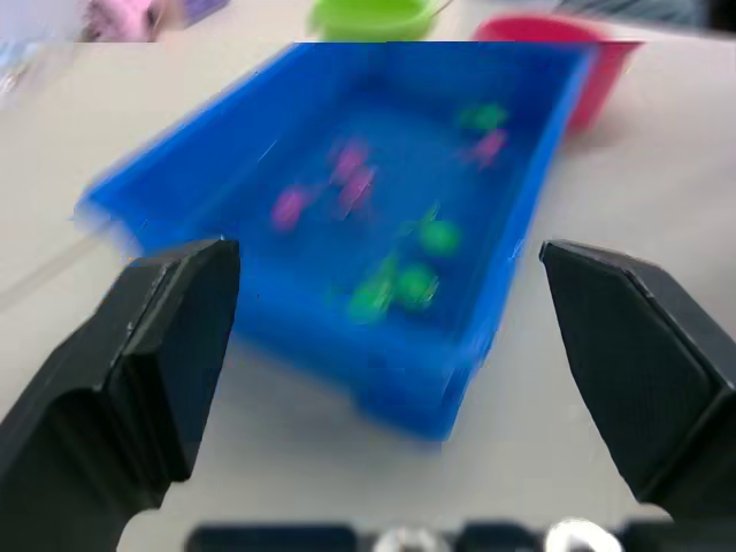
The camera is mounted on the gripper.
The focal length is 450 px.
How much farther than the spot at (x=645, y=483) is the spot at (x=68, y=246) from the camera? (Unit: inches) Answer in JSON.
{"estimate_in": 8.6}
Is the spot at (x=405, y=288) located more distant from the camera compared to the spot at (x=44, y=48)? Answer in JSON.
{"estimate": false}
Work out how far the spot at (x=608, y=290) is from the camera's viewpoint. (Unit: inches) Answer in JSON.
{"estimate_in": 2.9}
